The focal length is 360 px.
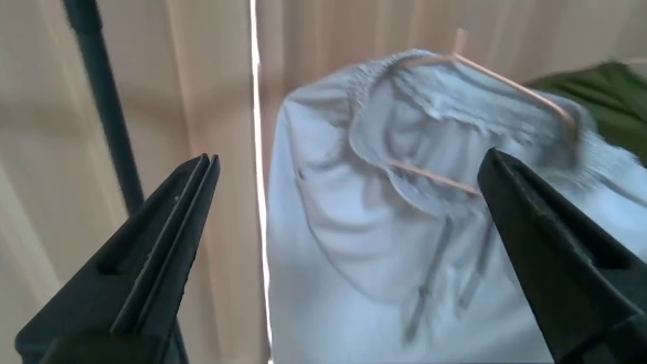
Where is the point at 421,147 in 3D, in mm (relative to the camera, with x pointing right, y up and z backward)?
(102, 37, -376)

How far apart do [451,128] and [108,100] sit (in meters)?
0.309

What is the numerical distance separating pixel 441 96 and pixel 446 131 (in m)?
0.035

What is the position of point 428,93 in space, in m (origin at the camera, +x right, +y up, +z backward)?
(0.105, 0.089, -0.357)

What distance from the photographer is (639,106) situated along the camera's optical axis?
37.9 centimetres

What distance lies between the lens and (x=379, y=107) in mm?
379

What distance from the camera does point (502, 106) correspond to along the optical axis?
1.069 ft

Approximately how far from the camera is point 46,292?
651mm

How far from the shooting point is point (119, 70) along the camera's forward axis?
17.55 inches

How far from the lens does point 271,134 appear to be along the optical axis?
55.7 centimetres

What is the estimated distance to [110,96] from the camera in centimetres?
29.0

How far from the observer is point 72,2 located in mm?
249

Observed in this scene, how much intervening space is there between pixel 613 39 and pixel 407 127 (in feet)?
1.361

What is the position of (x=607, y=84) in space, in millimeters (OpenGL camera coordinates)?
(318, 110, -399)

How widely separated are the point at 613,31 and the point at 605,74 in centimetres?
19.7

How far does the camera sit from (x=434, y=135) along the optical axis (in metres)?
0.365
